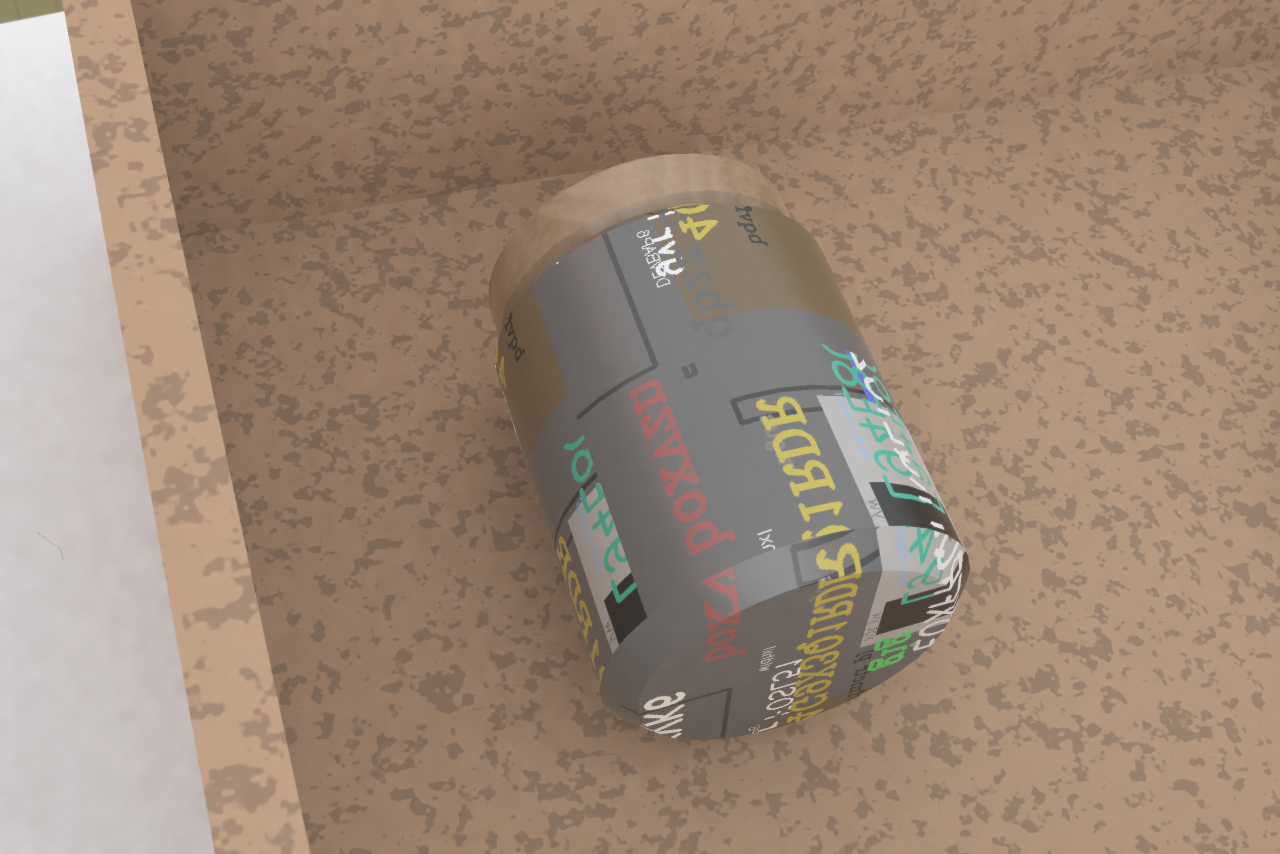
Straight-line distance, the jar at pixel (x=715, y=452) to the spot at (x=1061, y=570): 125 millimetres.
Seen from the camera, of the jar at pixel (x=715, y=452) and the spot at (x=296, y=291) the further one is the spot at (x=296, y=291).
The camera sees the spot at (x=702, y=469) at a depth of 311 millimetres.
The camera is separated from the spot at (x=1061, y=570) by 396 millimetres.
